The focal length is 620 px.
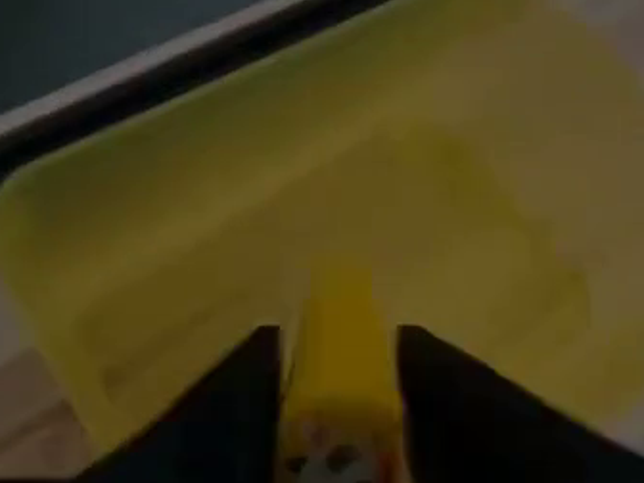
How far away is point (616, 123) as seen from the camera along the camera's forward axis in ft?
0.883

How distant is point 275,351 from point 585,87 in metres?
0.232

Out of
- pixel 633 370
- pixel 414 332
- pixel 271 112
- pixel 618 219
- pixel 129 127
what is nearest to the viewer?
pixel 414 332

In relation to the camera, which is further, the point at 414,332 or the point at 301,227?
the point at 301,227

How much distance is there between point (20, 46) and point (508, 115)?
1.135 meters

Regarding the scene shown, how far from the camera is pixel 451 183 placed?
23.7 centimetres

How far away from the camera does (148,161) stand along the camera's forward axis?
17.7 cm

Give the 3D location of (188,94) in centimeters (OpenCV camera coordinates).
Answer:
(-3.6, -3.9, 16.6)

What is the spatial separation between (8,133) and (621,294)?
22.4 centimetres

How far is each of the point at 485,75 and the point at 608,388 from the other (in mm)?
126

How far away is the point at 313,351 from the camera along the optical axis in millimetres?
94

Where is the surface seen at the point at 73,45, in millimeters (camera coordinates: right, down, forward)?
(-471, -373, 1151)

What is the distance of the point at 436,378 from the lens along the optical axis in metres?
0.086

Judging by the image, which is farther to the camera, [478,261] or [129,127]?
[478,261]

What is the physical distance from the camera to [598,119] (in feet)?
0.878

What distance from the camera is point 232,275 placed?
0.672 ft

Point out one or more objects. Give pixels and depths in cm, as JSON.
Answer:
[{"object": "tray", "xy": [472, 188], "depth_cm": 23.8}, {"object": "yellow block", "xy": [336, 403], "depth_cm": 8.0}]

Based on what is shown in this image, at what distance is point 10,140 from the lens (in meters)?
0.198
